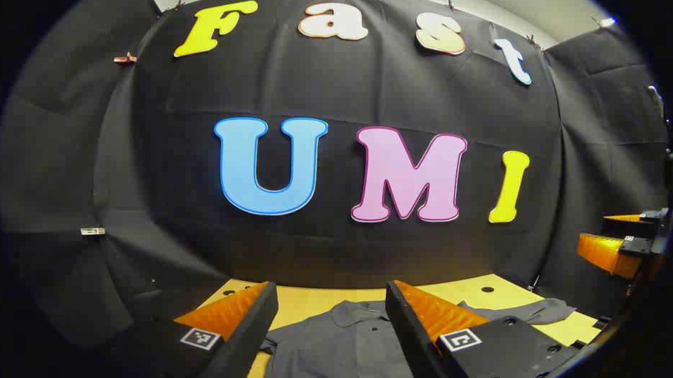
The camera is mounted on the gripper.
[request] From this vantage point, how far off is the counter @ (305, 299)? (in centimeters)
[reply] 66.0 cm.
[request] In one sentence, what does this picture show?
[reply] It shows a gripper's two fingers over a table with a grey garment on it, in front of a black backdrop decorated with colourful letters.
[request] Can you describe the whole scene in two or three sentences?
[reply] A wide-angle view shows a black cloth backdrop with colourful letters spelling "Fast UMI". In front of it is a yellowish table with a dark grey garment lying on it. Two black and orange gripper fingers with square black-and-white markers reach in from the bottom, and more black and orange equipment is visible at the right.
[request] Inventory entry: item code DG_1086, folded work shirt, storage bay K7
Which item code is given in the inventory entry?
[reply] DG_1086
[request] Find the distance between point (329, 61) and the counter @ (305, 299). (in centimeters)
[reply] 86.3 cm.
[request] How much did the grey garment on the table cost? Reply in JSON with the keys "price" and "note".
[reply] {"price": null, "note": "The price can't be told from the photo."}
